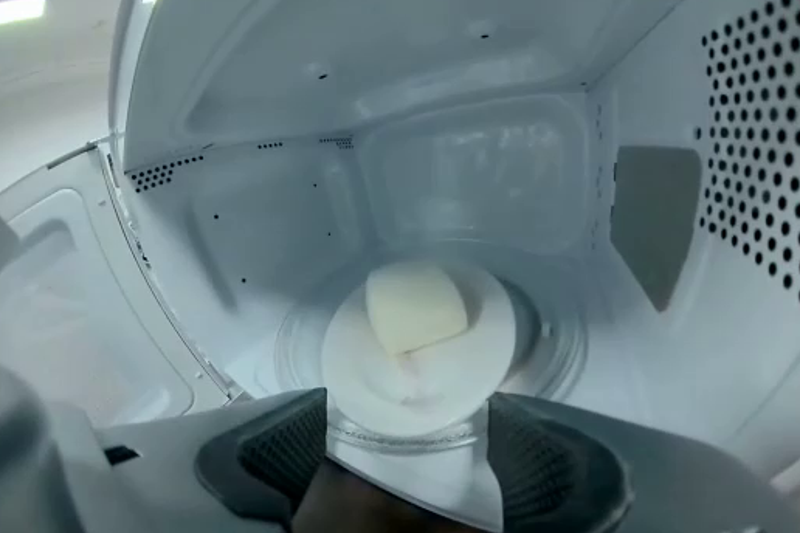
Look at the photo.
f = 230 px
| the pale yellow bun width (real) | 5.8 centimetres |
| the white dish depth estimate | 12.5 centimetres |
